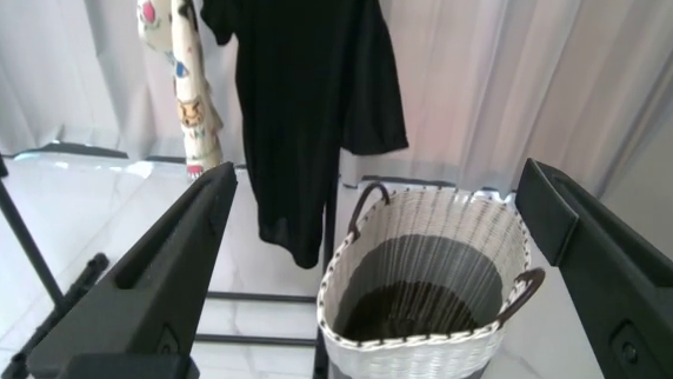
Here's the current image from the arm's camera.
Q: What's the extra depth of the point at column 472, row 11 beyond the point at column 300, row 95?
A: 0.66 m
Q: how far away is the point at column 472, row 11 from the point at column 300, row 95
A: 0.95 m
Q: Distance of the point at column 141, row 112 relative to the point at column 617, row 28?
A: 1.80 m
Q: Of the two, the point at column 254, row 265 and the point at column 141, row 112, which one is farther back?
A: the point at column 141, row 112
